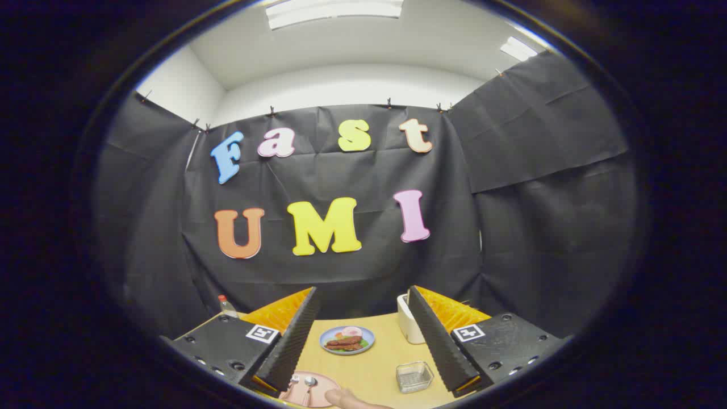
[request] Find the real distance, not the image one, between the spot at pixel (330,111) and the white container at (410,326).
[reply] approx. 1.335 meters
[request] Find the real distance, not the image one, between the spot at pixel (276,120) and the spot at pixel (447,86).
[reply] approx. 1.504 meters
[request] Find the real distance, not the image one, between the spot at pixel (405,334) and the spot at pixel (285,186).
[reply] approx. 0.938 meters
